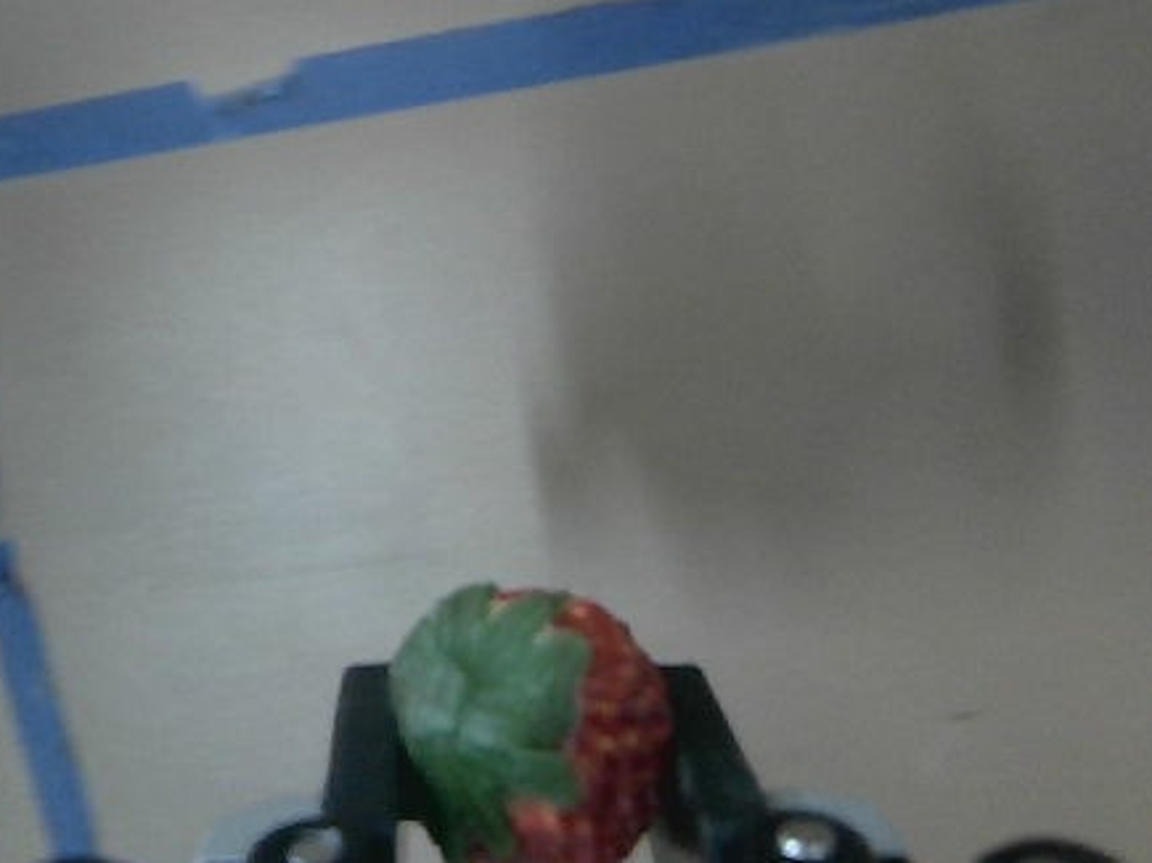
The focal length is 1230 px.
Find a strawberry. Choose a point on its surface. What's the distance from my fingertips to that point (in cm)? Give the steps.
Where the fingertips would meet: at (523, 743), depth ~ 16.0 cm
Strawberry: at (536, 721), depth ~ 13.5 cm
Forward = object depth - fingertip depth = 13.5 - 16.0 = -2.5 cm
Right of the fingertips ~ -0.1 cm
Down from the fingertips ~ -1.2 cm
Distance = sqrt(forward**2 + right**2 + down**2) = sqrt((-2.5)**2 + (-0.1)**2 + (-1.2)**2) = 2.8 cm
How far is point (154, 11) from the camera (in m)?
0.184
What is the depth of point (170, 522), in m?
0.202
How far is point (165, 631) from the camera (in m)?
0.206
